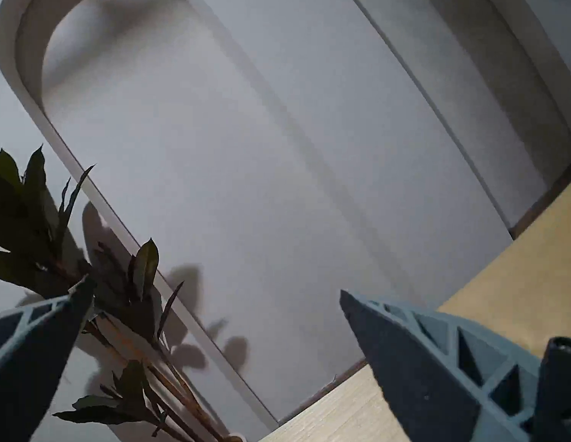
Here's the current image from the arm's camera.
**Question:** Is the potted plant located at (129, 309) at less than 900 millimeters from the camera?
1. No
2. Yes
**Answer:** 1

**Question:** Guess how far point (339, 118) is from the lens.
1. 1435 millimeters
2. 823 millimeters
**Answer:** 1

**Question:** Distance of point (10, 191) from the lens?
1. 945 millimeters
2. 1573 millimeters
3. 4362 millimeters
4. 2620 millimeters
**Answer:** 1

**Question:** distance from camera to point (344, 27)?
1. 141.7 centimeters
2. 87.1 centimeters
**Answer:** 1

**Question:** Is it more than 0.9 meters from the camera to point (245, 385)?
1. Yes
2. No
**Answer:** 1

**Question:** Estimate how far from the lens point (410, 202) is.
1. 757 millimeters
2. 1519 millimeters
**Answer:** 2

